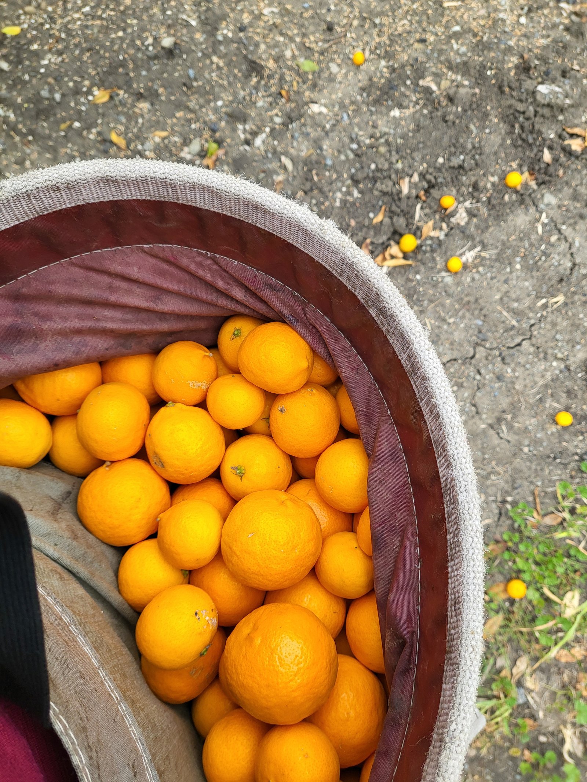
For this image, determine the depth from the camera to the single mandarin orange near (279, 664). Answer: From where the picture was taken, the single mandarin orange near (279, 664) is about 45.6 cm away.
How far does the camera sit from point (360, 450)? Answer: The range from the camera to point (360, 450) is 54.7 cm.
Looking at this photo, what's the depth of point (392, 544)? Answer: The image puts point (392, 544) at a depth of 51.1 cm.
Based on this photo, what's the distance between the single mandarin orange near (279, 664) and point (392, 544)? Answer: The actual distance between the single mandarin orange near (279, 664) and point (392, 544) is close to 11.7 cm.
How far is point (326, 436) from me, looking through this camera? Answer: Point (326, 436) is at a depth of 55.6 cm.
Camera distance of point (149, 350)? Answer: Along the camera's viewing axis, point (149, 350) is 60.4 cm out.
